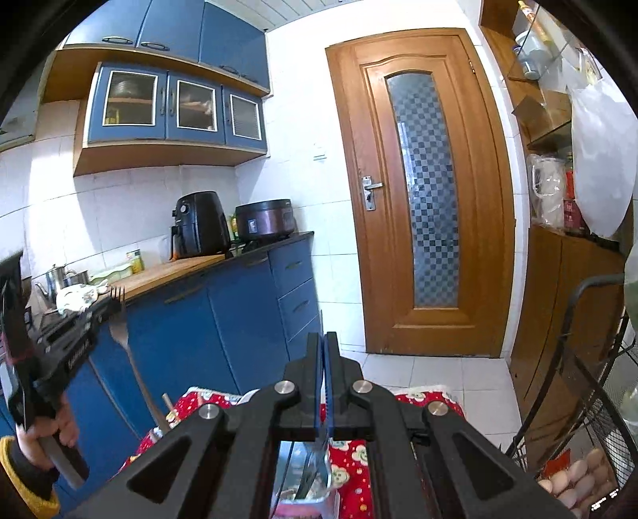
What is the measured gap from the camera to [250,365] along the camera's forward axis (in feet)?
3.170

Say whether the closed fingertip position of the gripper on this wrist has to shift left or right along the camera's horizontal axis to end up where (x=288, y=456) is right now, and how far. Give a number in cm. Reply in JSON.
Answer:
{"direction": "left", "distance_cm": 3.5}

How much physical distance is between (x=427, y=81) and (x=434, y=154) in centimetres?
42.5

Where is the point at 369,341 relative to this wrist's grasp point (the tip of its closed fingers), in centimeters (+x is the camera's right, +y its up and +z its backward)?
(30.1, -35.7, -131.9)

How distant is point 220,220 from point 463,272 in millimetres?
1211

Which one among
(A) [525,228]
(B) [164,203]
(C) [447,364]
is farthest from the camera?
(C) [447,364]

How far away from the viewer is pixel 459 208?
1.027 meters

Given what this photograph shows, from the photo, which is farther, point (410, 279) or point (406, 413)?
point (410, 279)

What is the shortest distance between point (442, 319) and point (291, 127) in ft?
4.634

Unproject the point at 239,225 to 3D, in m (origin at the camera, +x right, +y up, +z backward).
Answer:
(-0.426, 0.273, -1.228)

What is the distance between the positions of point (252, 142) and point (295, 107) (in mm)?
338

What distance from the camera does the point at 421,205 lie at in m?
1.108

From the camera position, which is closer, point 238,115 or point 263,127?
point 238,115

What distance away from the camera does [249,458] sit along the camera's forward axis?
0.156ft

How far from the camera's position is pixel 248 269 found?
967mm

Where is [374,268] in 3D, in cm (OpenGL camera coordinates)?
(29.3, 4.6, -129.6)

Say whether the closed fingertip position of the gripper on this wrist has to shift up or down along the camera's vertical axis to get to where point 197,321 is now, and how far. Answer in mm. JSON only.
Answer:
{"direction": "down", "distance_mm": 109}

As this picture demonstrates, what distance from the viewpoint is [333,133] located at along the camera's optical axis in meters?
1.176

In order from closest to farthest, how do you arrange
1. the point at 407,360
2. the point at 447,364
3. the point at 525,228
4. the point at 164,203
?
the point at 525,228 < the point at 164,203 < the point at 447,364 < the point at 407,360

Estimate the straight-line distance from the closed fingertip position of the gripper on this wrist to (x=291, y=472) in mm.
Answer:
227

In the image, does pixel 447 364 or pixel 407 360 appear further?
pixel 407 360

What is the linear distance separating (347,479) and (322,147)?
1402mm

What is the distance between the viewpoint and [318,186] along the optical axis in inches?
51.75

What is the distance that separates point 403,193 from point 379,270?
42.5 centimetres

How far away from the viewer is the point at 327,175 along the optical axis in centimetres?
127.2

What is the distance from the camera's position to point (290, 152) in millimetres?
1315

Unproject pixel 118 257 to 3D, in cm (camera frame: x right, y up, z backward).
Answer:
(-91.3, 8.9, -82.9)
